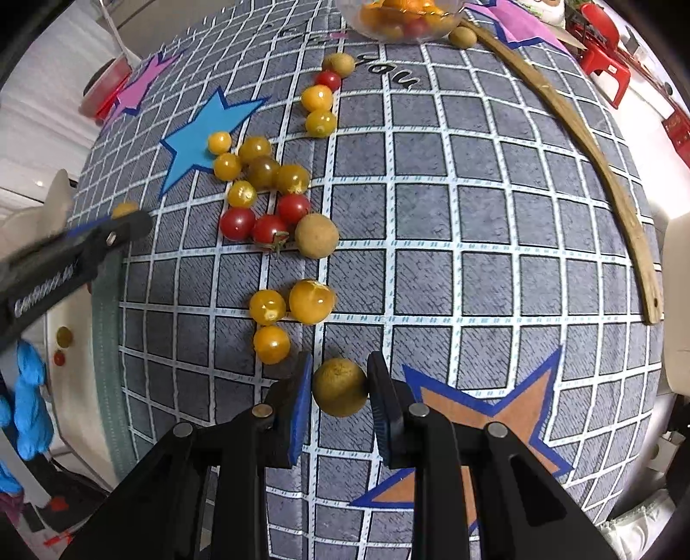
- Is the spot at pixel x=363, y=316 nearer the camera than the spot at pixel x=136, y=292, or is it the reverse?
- The spot at pixel x=363, y=316.
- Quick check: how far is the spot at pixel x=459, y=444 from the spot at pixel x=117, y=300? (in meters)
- 0.28 m.
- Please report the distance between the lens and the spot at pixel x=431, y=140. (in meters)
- 0.15 m.
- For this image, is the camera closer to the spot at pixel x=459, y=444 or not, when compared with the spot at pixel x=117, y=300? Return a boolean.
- True
